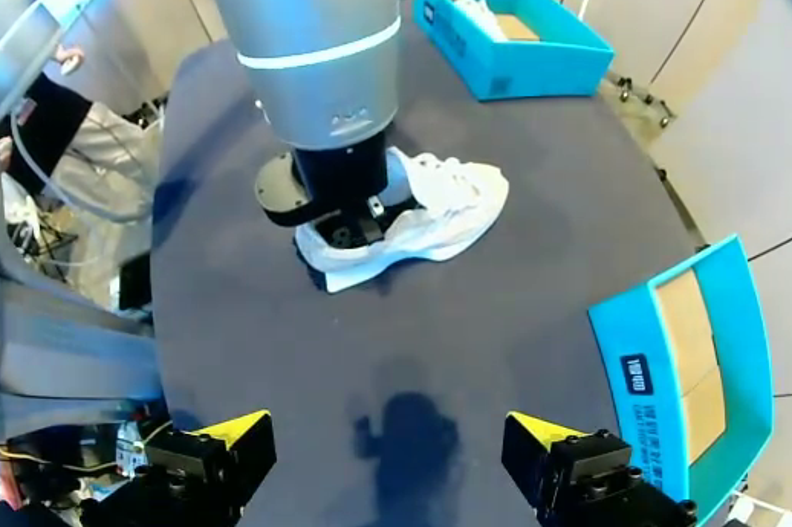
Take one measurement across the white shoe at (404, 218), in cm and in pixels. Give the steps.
Real size ≈ 24.8 cm
Edges: (325, 286), (470, 163)
Size in the image = √((470 - 325)² + (286 - 163)²) = 190 px
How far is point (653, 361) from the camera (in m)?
0.276
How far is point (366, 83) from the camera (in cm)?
15.3
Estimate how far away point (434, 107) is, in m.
0.491
